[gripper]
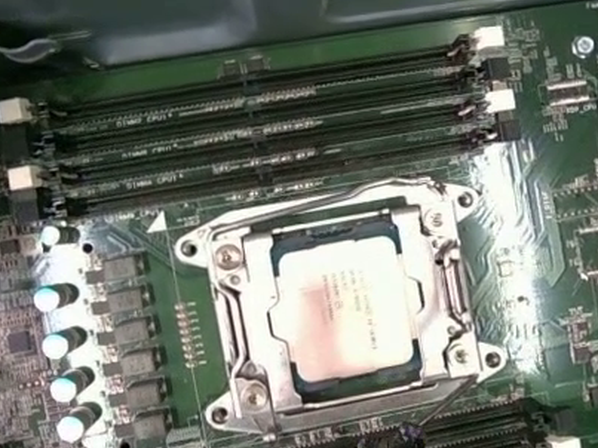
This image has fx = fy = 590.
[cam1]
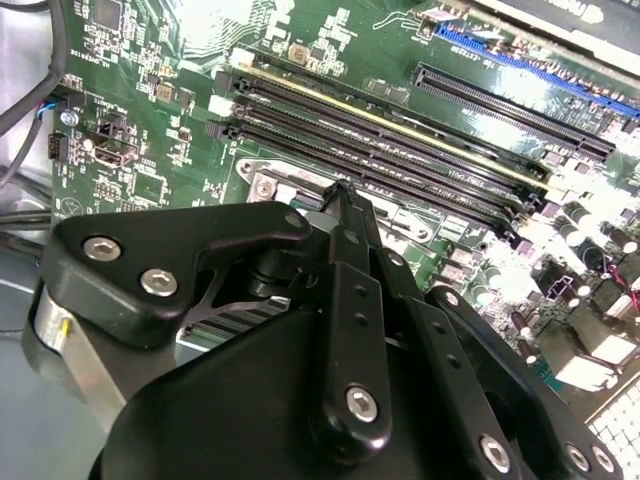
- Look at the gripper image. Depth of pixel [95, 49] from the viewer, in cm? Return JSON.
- {"estimate_cm": 19.4}
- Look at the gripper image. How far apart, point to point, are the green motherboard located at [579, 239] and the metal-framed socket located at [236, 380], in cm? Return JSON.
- {"estimate_cm": 12.9}
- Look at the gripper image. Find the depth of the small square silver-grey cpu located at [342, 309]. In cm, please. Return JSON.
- {"estimate_cm": 19.2}
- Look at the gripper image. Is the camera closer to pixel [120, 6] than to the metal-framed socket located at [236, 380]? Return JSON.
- {"estimate": true}
